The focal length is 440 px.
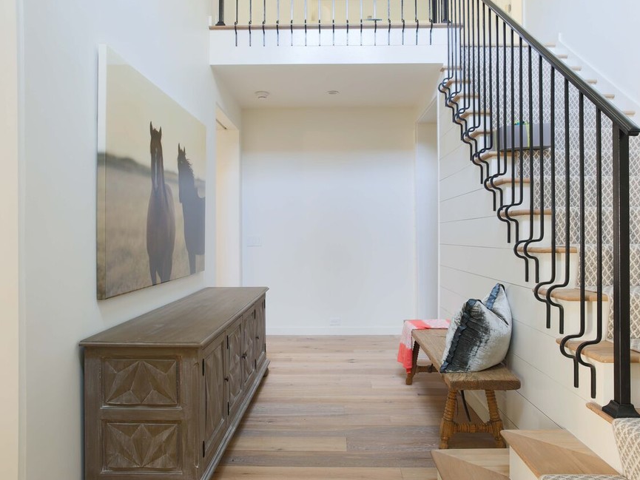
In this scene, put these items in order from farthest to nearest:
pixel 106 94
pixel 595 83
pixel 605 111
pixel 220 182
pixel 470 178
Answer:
1. pixel 220 182
2. pixel 595 83
3. pixel 470 178
4. pixel 106 94
5. pixel 605 111

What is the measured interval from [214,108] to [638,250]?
326 cm

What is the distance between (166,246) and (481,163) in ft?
6.29

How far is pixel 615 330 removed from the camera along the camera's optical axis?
134 cm

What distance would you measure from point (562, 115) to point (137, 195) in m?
2.74

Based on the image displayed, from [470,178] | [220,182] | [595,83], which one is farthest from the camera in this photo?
[220,182]

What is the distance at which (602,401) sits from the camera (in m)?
1.44

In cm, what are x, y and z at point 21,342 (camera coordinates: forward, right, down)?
(145, -98, 34)

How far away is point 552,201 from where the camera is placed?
1.65 metres

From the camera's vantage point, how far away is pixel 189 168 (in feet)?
9.78

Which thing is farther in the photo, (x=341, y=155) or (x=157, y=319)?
(x=341, y=155)

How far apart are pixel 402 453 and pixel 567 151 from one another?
168 centimetres

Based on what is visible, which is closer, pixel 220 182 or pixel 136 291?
pixel 136 291

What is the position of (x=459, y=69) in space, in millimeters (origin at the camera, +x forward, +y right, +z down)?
(3189, 1024, -1252)

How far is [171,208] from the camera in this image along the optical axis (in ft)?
8.72

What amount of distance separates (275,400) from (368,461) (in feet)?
3.20

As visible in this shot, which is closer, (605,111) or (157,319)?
(605,111)

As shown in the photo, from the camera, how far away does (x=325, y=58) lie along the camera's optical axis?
145 inches

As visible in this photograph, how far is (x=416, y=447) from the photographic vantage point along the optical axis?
7.70 ft

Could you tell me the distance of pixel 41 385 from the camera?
154 centimetres

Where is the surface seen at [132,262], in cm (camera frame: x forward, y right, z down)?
(218, -93, 11)

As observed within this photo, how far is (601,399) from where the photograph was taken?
1.44 meters

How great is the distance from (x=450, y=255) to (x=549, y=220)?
131 cm
